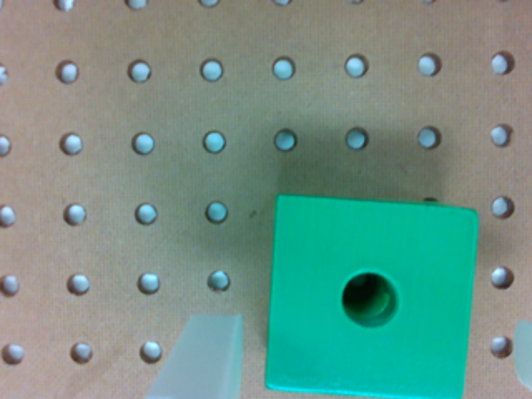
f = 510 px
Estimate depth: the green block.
about 17.2 centimetres

